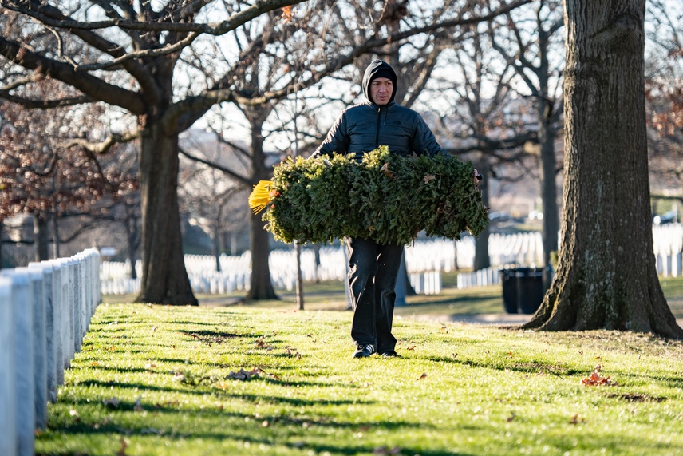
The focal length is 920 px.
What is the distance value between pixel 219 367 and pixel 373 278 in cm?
154

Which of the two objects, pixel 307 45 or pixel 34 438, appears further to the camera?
pixel 307 45

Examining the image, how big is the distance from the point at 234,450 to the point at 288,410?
107 cm

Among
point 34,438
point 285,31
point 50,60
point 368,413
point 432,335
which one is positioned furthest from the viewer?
point 285,31

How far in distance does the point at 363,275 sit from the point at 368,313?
352 mm

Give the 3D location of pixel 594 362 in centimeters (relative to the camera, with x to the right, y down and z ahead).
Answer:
(234, 124, 853)

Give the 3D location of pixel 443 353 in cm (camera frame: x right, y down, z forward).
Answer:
(94, 116, 855)

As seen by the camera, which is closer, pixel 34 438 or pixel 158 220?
pixel 34 438

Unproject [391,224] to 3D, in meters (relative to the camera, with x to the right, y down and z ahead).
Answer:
(0.41, -0.03, 7.53)

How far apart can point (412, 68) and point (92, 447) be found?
23.5 m

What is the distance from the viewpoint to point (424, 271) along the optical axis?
4409 centimetres

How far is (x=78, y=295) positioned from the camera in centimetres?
839

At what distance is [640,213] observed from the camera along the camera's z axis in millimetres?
11458

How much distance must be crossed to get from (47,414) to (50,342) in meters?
0.49

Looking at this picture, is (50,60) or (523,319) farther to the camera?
(523,319)

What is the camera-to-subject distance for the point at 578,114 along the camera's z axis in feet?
38.1

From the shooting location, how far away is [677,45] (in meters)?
30.1

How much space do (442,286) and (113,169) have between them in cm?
1319

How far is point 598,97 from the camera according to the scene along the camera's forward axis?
11440 millimetres

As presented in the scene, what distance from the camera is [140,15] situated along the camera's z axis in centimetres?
1768

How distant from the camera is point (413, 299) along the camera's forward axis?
30.1 m

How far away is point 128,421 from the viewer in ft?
16.9

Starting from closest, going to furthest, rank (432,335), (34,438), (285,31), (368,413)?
(34,438)
(368,413)
(432,335)
(285,31)
